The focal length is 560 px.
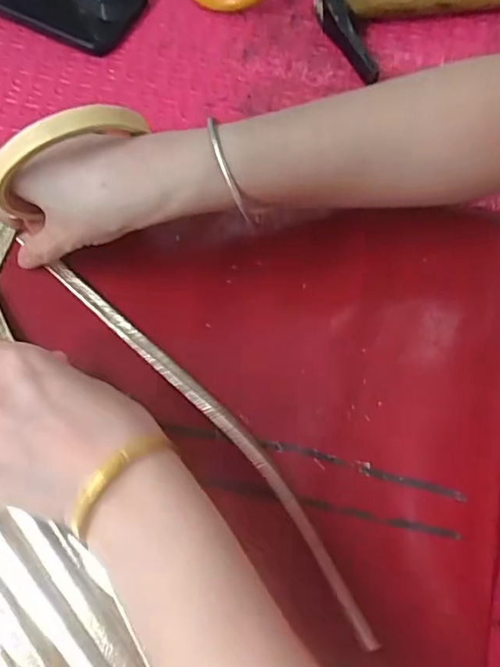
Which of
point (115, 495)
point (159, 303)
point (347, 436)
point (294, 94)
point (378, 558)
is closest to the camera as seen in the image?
point (115, 495)

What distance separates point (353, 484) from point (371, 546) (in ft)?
0.107

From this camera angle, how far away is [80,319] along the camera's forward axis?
0.326 metres

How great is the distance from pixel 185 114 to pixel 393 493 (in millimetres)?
307

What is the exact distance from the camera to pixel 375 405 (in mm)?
309

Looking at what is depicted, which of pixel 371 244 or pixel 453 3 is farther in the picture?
pixel 453 3

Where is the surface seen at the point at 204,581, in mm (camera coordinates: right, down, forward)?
(-17, 91, 192)

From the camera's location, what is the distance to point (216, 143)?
0.922ft

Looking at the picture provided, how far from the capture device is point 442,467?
0.965ft

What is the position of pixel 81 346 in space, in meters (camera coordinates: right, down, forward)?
(-0.098, 0.009, 0.321)

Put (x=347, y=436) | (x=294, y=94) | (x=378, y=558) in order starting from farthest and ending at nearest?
(x=294, y=94)
(x=347, y=436)
(x=378, y=558)

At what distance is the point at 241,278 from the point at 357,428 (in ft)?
0.374

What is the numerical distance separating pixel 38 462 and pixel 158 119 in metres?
0.300

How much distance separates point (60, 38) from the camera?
453mm

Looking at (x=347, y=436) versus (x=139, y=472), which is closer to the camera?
(x=139, y=472)

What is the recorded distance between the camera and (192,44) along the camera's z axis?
460mm

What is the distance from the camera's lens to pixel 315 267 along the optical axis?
34.8 centimetres

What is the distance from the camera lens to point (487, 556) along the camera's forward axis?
27.4 cm

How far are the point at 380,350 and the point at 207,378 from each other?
101 millimetres

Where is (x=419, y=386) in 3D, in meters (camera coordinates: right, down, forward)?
(0.095, 0.031, 0.316)

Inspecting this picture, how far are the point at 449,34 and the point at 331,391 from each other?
12.38 inches

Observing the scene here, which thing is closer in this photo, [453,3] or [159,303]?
[159,303]

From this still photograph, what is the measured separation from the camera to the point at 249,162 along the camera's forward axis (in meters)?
0.280
